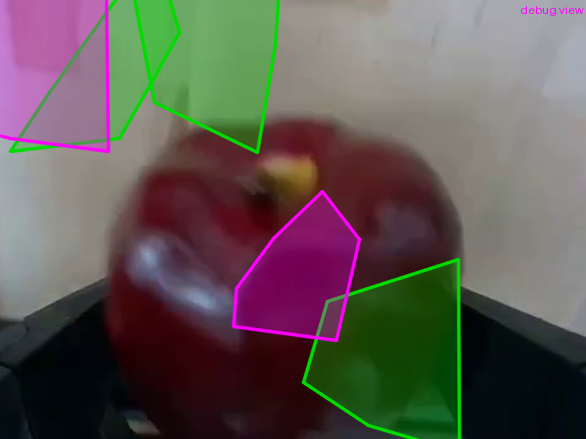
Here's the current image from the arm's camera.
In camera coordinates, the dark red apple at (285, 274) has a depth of 6.3 cm.
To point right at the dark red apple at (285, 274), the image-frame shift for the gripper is up.
